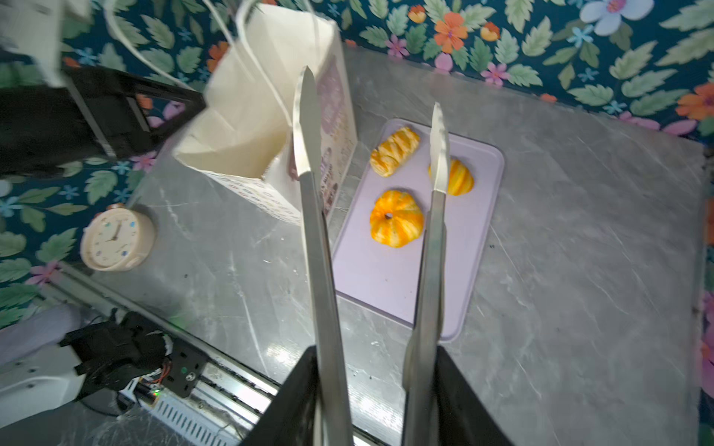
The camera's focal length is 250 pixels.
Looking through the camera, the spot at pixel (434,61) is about 61.9 cm away.
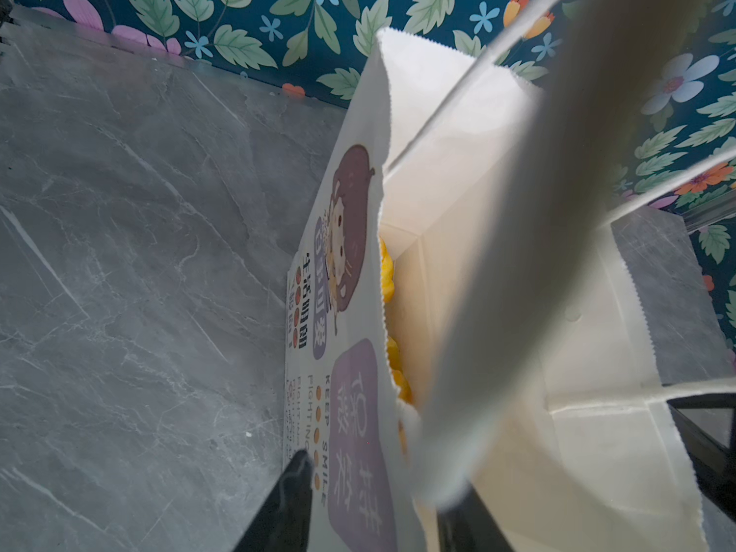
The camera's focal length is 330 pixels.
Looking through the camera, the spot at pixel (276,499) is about 7.3 cm away.
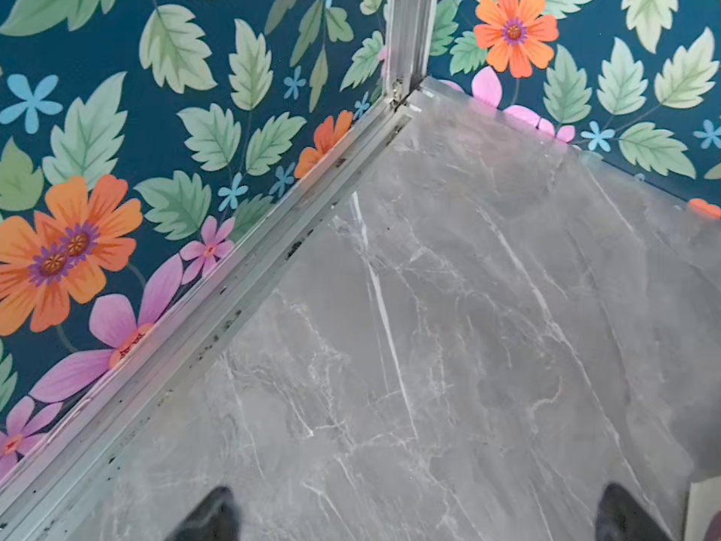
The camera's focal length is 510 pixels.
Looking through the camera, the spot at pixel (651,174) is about 48.4 cm away.
